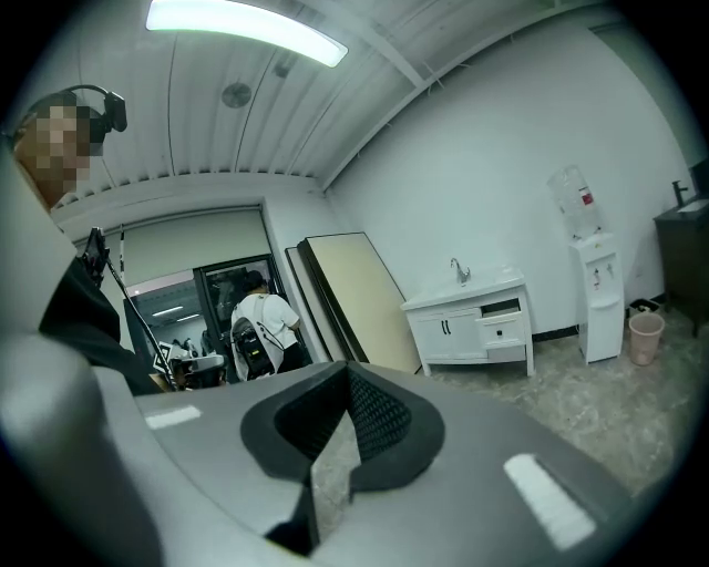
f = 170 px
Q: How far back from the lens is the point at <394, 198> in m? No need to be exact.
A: The camera is 1.9 m from the point at <394, 198>.
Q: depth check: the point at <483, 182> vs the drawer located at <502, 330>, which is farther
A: I think the point at <483, 182>.
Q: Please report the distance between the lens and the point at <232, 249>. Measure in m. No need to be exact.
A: It's 1.8 m away.
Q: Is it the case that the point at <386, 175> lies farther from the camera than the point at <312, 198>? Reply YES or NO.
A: NO
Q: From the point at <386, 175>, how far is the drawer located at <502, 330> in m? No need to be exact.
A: I'd say 2.0 m.
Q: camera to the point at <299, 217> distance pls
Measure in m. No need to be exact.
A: Its depth is about 2.2 m.
